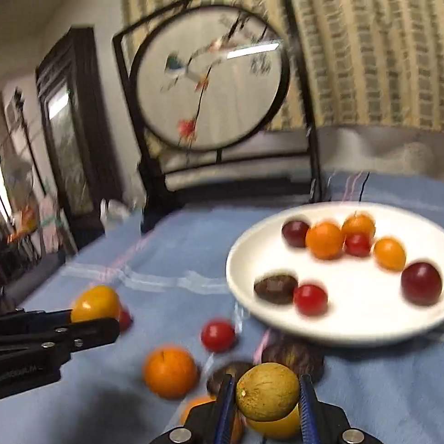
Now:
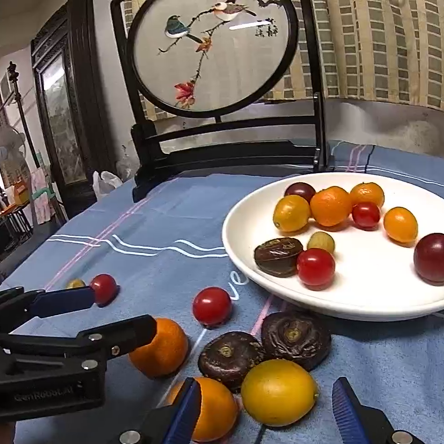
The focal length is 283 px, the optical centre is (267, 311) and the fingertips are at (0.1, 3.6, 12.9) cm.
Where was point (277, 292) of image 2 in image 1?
[275, 322]
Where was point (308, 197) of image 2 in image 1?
[303, 233]
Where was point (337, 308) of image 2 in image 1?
[329, 336]
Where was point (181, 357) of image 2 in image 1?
[192, 382]
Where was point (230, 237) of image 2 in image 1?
[232, 270]
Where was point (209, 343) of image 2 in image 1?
[216, 369]
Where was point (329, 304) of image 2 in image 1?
[322, 332]
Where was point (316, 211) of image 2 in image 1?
[311, 245]
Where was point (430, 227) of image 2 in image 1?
[418, 253]
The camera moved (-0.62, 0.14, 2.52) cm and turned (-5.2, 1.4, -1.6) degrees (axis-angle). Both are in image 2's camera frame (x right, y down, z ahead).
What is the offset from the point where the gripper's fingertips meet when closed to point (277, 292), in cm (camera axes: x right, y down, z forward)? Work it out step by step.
Same point in image 1: (275, 322)
Lens distortion: small
Corrected for the turn = (275, 322) rotated by (5.2, -1.4, 1.6) degrees = (268, 296)
Parallax in x = 268 - 277 = -9 px, too small to triangulate
Depth ≈ 18.6 cm
Right of the camera = (x - centre x) * depth / focal length = (277 - 267) * 18.6 / 283 = 0.7 cm
Down from the camera = (y - centre y) * depth / focal length = (292 - 311) * 18.6 / 283 = -1.2 cm
From the fingertips = (right, down, depth) - fingertips = (0.7, -1.2, 18.6) - (0.1, 3.6, 12.9) = (0.6, -4.8, 5.7) cm
Between the fingers? no
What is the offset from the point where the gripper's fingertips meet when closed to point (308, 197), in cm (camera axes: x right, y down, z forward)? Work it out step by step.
Same point in image 1: (303, 233)
Lens distortion: small
Corrected for the turn = (303, 233) rotated by (5.2, -1.4, 1.6) degrees = (300, 206)
Parallax in y = 206 - 197 = 9 px, too small to triangulate
Depth ≈ 28.7 cm
Right of the camera ≈ 4.5 cm
Down from the camera ≈ -12.3 cm
From the fingertips = (right, down, depth) - fingertips = (4.5, -12.3, 28.7) - (0.1, 3.6, 12.9) = (4.4, -15.9, 15.8) cm
Between the fingers? no
